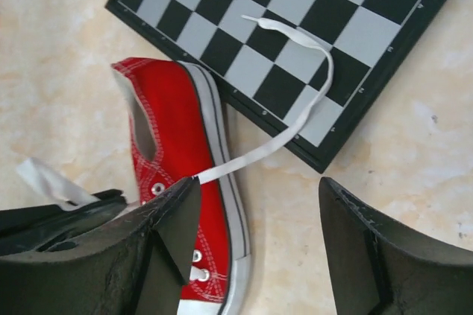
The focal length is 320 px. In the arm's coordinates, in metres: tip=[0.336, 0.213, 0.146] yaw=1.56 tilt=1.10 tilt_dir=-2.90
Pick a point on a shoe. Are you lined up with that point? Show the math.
Shoe: pixel (169, 89)
Where the gripper would land, going straight down: (330, 188)
Error right in the picture: about -0.110 m
Error up in the picture: about 0.078 m
Picture right, in the arm's axes = (cos(yaw), sin(yaw)) = (cos(1.56), sin(1.56)) = (0.011, 1.000)
Picture up, in the arm's axes = (-sin(yaw), cos(yaw)) = (-1.000, 0.011)
Move = error right * picture right + error up * picture up = -0.110 * (0.011, 1.000) + 0.078 * (-1.000, 0.011) = (-0.079, -0.109) m
Target = tip + move = (0.336, 0.213) + (-0.079, -0.109) = (0.257, 0.104) m
Distance to move = sqrt((-0.079)^2 + (-0.109)^2) = 0.135 m
Lined up (within 0.02 m)? 0.135 >= 0.02, so no
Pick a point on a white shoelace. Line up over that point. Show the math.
White shoelace: pixel (211, 173)
Where the gripper would land, going straight down: (330, 188)
Error right in the picture: about -0.080 m
Error up in the picture: about 0.011 m
Picture right, in the arm's axes = (cos(yaw), sin(yaw)) = (cos(1.56), sin(1.56)) = (0.011, 1.000)
Picture up, in the arm's axes = (-sin(yaw), cos(yaw)) = (-1.000, 0.011)
Move = error right * picture right + error up * picture up = -0.080 * (0.011, 1.000) + 0.011 * (-1.000, 0.011) = (-0.012, -0.080) m
Target = tip + move = (0.336, 0.213) + (-0.012, -0.080) = (0.324, 0.133) m
Distance to move = sqrt((-0.012)^2 + (-0.080)^2) = 0.081 m
Lined up before the move (within 0.02 m)? 0.081 >= 0.02, so no
